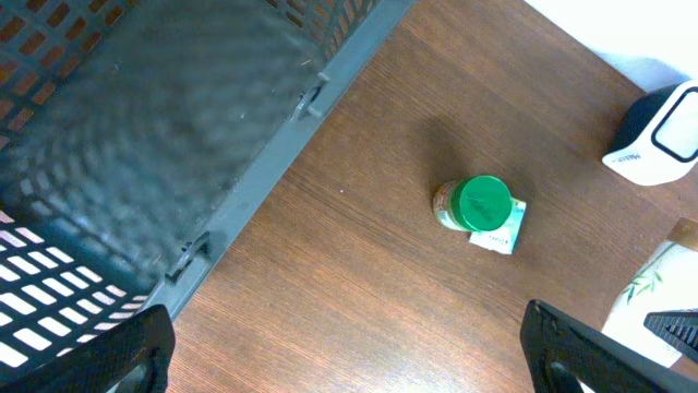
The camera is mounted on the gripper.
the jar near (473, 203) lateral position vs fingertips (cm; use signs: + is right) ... 14
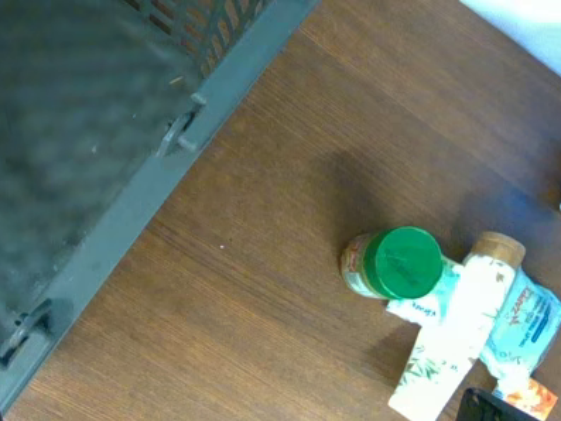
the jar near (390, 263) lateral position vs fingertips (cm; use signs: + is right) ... 14
